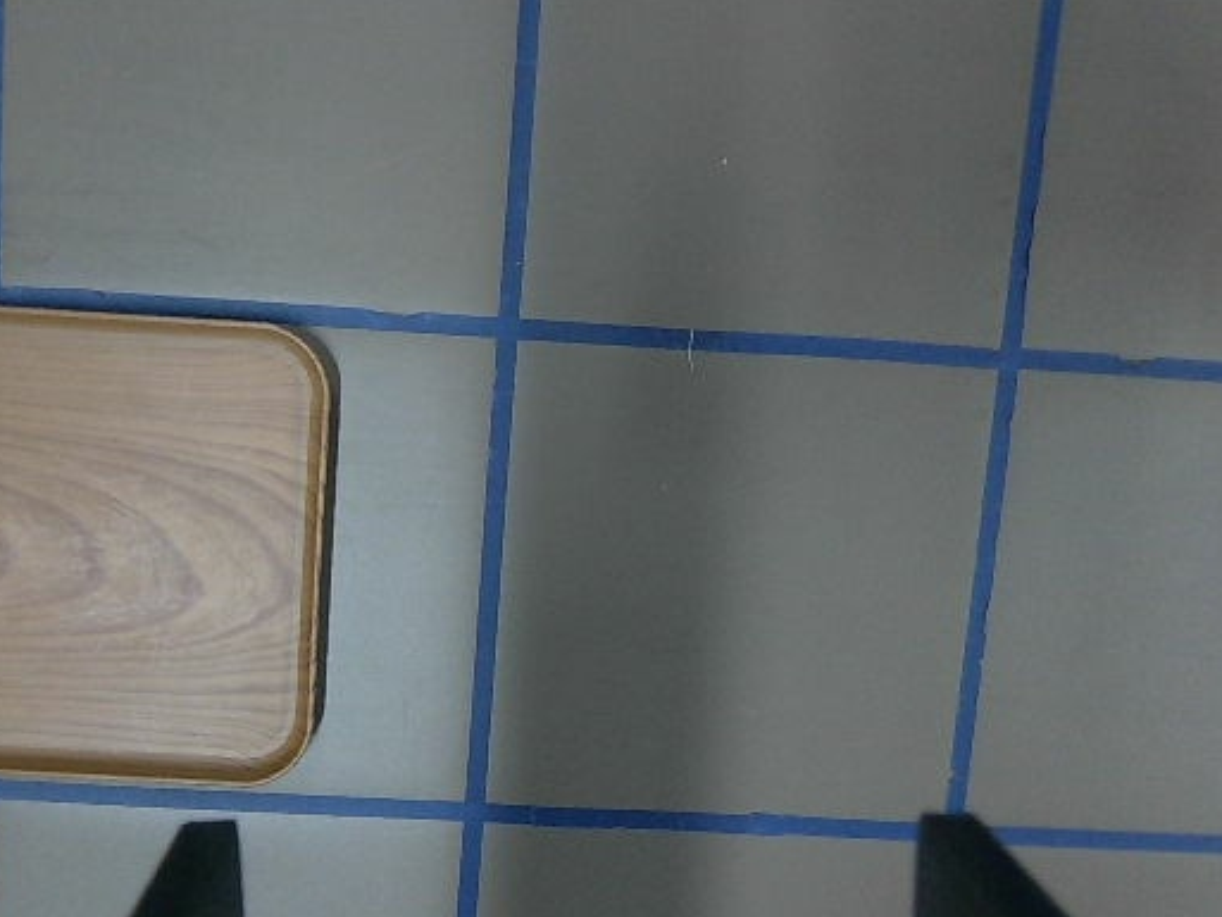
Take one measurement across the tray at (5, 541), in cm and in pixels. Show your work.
True size ≈ 22.2 cm
Opposite edges: (4, 770), (29, 311)
Size in the image = √((29 - 4)² + (770 - 311)²) = 460 px
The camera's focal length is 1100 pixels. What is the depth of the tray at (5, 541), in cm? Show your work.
Distance from the camera = focal length × true size / size in the image = 1100 × 22.2 / 460 = 53.1 cm
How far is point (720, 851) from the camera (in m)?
0.552
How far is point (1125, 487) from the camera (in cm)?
53.8
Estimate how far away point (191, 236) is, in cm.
51.2
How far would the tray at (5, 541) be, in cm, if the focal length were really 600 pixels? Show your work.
Distance from the camera = focal length × true size / size in the image = 600 × 22.2 / 460 = 29.0 cm
